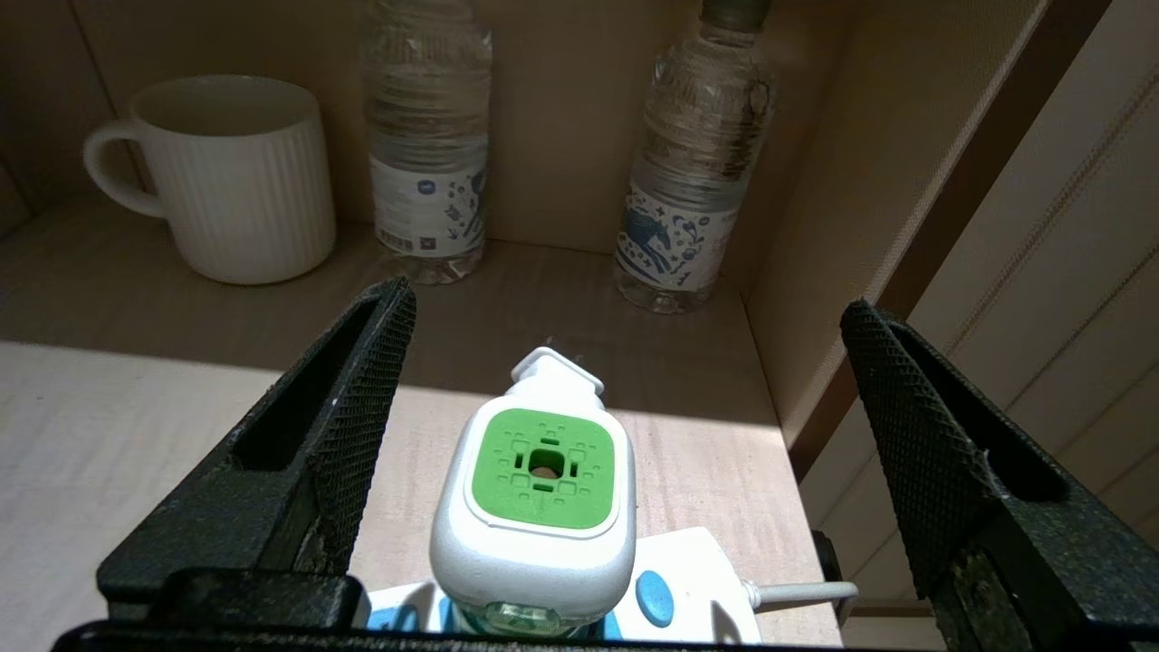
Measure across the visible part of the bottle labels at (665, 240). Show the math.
True size ≈ 6.1 cm
Edges: (622, 228), (722, 256)
Size in the image = √((722 - 622)² + (256 - 228)²) = 104 px
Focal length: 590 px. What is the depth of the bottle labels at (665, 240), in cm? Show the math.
Depth = focal length · true size / size in the image = 590 · 6.1 / 104 = 34.6 cm
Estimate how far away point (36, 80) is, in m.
0.339
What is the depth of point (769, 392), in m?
0.317
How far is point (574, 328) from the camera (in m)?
0.347
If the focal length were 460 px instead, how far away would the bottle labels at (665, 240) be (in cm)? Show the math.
Depth = focal length · true size / size in the image = 460 · 6.1 / 104 = 27.0 cm
